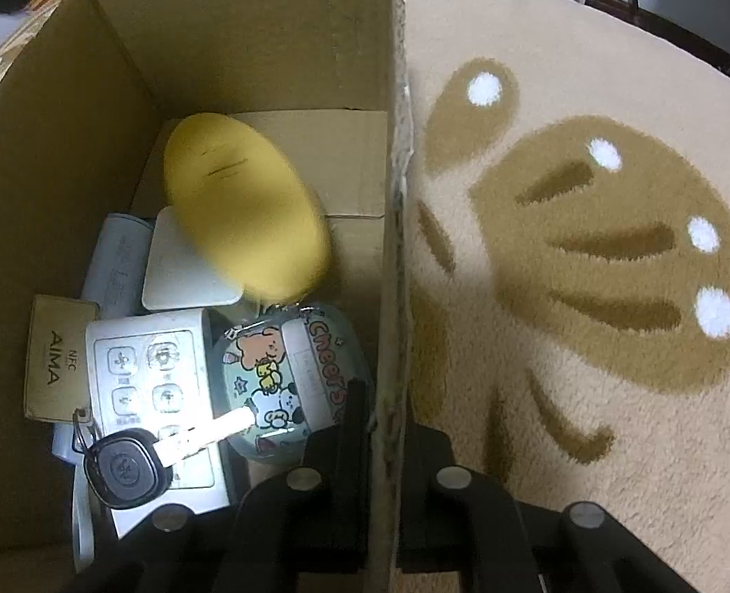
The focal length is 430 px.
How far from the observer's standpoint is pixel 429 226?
195 millimetres

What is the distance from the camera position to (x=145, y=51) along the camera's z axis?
174mm

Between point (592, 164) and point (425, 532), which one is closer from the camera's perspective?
point (425, 532)

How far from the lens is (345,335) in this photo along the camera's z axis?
155mm

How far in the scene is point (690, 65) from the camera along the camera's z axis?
253 mm

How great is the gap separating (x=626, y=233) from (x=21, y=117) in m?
0.280

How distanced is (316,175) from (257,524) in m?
0.170

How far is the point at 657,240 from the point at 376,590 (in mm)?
209

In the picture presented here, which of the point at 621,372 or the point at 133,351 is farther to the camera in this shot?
the point at 621,372

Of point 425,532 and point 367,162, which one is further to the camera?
point 367,162

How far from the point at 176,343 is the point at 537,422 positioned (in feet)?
0.466

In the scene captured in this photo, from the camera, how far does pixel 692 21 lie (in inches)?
30.72

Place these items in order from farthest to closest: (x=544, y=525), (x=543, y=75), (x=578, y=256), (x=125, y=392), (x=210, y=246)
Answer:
(x=543, y=75), (x=578, y=256), (x=210, y=246), (x=125, y=392), (x=544, y=525)

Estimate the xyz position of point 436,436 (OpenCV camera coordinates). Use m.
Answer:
(0.016, 0.032, 0.094)

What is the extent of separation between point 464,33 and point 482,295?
19.8 centimetres

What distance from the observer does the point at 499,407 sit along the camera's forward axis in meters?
0.163

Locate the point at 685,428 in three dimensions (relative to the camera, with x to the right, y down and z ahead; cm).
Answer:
(14.5, 6.2, 15.0)

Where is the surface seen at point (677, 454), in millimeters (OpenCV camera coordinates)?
(139, 72, 146)

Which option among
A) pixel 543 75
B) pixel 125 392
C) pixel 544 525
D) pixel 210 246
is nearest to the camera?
pixel 544 525

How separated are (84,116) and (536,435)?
0.800 ft

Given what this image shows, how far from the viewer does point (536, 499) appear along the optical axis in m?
0.148

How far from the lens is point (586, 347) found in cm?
16.9

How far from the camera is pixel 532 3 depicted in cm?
27.8
